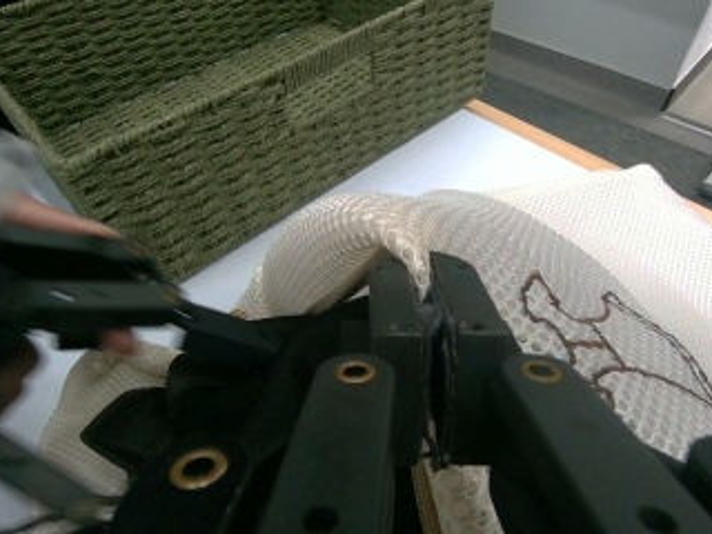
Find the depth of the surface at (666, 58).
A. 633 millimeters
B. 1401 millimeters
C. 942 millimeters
B. 1401 millimeters
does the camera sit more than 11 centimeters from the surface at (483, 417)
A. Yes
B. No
B. No
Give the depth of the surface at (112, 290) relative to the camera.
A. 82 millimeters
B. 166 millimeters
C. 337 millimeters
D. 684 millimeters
B. 166 millimeters
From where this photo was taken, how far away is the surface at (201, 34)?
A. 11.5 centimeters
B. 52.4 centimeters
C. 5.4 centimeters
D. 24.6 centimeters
B. 52.4 centimeters
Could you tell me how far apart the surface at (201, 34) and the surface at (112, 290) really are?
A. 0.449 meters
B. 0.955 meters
A. 0.449 meters
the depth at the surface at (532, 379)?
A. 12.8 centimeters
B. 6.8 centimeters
B. 6.8 centimeters
